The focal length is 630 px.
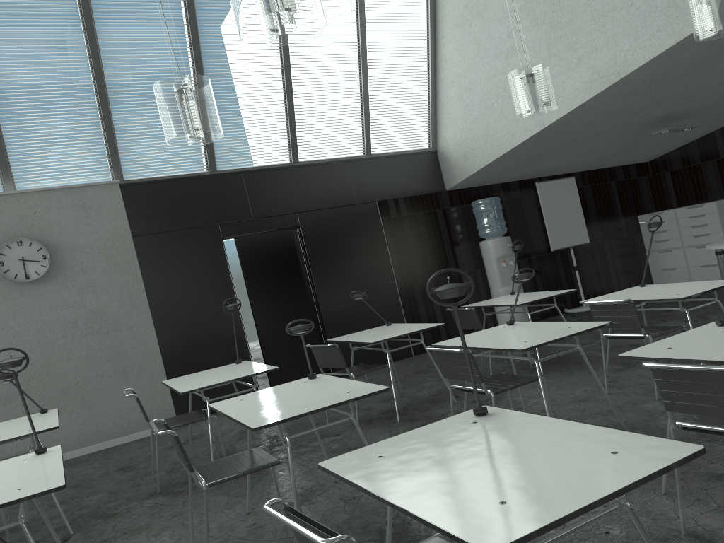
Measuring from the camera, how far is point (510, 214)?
8.71 metres

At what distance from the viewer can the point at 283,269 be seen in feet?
23.3

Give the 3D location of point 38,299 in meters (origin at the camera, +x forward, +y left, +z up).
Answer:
(5.82, 3.00, -0.26)

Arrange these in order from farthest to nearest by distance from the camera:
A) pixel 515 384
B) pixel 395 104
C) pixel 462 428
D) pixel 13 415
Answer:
pixel 395 104, pixel 13 415, pixel 515 384, pixel 462 428

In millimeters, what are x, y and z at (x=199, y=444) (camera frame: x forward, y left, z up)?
(5440, 1408, -1500)

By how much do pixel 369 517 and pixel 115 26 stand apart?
17.4 feet

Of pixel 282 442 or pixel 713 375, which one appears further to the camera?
pixel 282 442

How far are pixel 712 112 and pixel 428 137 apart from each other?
3.57 metres

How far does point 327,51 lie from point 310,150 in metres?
1.13

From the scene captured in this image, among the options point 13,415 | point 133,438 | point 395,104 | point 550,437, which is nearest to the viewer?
point 550,437

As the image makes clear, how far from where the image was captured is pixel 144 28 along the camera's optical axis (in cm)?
627

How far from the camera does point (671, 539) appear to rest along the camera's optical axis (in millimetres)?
2432

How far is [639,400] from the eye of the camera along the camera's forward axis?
4.23 metres

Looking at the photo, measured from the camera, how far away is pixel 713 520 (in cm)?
250

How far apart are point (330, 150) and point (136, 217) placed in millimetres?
2396

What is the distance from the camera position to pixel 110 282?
6.12 m

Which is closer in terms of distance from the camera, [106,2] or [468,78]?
[106,2]

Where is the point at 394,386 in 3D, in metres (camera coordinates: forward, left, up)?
(5.21, -0.27, -0.95)

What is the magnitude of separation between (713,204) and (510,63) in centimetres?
398

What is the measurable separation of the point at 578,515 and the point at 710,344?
1604mm

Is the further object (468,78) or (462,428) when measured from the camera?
(468,78)

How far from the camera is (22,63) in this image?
582 centimetres

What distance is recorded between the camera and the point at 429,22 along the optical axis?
307 inches
